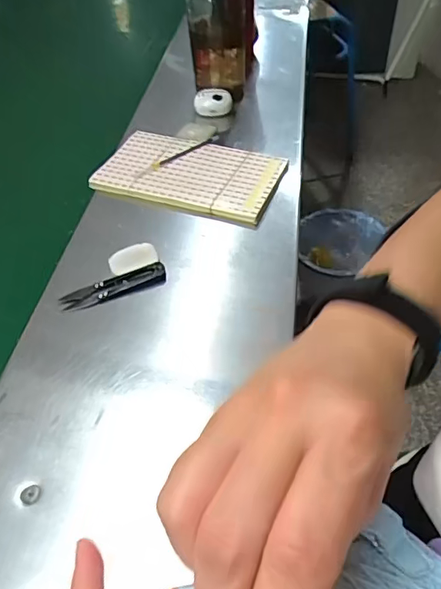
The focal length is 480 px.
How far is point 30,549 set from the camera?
1.006 feet

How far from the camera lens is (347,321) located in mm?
218

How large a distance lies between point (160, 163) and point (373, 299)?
422 millimetres

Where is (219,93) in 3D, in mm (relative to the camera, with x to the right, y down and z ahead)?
(-1, -275, 664)

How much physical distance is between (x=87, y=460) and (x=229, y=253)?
241mm

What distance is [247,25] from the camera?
70.1cm

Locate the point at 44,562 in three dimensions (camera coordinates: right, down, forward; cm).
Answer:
(-11.2, 17.0, 29.9)

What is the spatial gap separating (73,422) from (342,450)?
0.28 meters

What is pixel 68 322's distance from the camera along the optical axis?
43.3 cm

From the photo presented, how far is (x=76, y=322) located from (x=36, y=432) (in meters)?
0.10

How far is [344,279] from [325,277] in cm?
4.6

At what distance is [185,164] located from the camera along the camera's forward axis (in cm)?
57.8

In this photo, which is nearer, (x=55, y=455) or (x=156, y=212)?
(x=55, y=455)

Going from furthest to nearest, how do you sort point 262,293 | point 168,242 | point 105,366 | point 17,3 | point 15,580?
point 17,3
point 168,242
point 262,293
point 105,366
point 15,580

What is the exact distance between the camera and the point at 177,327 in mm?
425

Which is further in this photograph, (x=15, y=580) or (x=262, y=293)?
(x=262, y=293)

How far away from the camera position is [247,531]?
127 mm

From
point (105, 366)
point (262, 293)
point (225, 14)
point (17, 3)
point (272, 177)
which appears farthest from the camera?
point (17, 3)

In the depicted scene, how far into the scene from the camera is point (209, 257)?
48.5 centimetres

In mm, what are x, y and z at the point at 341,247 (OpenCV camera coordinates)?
(325, -126, 1276)

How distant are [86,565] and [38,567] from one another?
150mm

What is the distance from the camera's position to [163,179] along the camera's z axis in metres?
0.56

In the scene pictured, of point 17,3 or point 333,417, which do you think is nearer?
point 333,417
